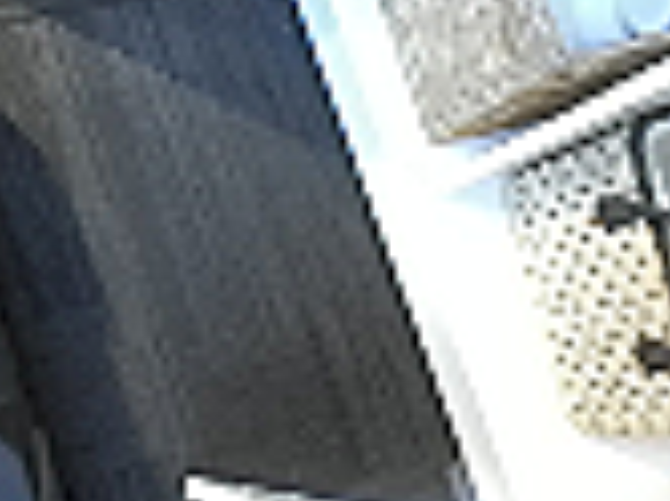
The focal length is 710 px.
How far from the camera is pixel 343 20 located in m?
0.775

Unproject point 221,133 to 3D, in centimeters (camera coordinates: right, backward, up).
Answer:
(-12.8, -79.0, 13.2)

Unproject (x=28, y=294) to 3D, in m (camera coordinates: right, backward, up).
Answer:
(-0.308, -0.672, -0.044)

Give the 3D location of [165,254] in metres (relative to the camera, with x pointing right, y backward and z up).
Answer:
(-0.182, -0.737, -0.004)

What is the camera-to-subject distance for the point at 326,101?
85.1 centimetres

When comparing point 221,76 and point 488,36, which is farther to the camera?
point 221,76

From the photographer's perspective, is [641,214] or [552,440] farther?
[552,440]

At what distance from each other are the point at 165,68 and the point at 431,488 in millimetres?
558

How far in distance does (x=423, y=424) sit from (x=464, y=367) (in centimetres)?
9.0

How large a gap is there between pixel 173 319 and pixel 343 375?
0.201 m

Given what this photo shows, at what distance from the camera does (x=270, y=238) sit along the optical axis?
2.588 ft

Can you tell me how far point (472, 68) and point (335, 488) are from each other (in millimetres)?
451

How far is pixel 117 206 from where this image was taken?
0.726 meters

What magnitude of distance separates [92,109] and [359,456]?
0.477 meters

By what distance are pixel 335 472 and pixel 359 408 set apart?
7.6cm

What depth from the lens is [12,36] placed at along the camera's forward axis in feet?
2.346

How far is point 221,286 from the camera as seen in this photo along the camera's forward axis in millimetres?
755

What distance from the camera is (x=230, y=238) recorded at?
77.0 cm

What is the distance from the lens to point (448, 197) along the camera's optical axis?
791 millimetres

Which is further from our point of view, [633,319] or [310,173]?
[310,173]

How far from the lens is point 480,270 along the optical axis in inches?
31.12
